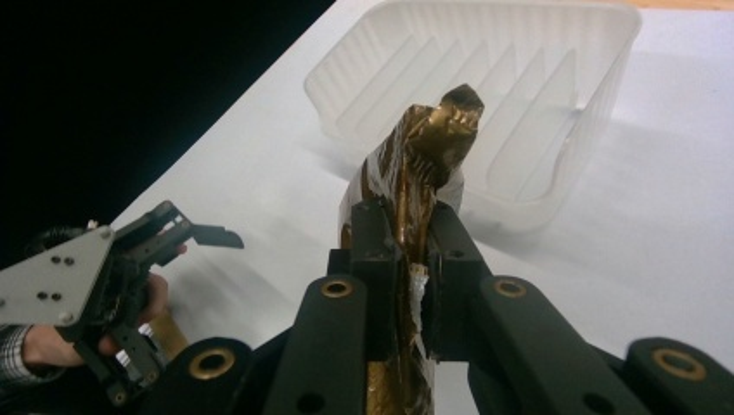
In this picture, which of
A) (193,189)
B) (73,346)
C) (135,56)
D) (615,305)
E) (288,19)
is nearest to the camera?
(615,305)

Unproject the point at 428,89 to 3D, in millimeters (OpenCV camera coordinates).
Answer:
(55, -104, 332)

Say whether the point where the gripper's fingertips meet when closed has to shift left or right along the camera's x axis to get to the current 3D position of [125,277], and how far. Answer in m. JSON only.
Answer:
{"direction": "left", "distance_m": 0.185}

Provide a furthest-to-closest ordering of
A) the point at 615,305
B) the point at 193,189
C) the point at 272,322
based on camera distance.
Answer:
1. the point at 193,189
2. the point at 272,322
3. the point at 615,305

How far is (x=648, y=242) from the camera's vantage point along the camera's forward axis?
246 mm

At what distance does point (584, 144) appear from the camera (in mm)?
253

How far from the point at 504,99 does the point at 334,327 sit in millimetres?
317

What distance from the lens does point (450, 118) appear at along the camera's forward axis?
0.085 meters

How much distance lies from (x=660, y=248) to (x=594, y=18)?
160mm

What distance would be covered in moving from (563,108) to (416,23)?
0.520ft

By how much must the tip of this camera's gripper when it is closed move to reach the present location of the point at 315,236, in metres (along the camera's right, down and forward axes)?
(-0.057, 0.021, 0.249)

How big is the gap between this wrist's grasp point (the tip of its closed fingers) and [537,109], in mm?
215

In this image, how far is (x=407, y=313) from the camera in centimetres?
8.4

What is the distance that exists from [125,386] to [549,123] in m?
0.370

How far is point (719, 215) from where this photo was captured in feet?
0.779

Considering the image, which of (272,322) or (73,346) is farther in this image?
(272,322)

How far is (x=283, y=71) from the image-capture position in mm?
555

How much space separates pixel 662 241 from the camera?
0.243 meters

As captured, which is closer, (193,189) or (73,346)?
(73,346)

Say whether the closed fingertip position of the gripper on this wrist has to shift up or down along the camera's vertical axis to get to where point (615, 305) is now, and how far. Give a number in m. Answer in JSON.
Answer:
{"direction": "down", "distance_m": 0.056}

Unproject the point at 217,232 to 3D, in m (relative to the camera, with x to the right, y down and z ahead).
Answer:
(-0.120, 0.021, 0.303)

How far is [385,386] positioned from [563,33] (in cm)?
29.2

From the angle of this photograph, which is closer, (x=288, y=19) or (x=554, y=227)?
(x=554, y=227)

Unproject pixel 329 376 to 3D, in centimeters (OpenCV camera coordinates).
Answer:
(-0.5, 2.3, 5.2)

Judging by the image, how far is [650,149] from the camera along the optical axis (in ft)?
0.909

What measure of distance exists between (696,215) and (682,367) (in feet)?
0.826

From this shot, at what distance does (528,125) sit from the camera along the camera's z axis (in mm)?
273
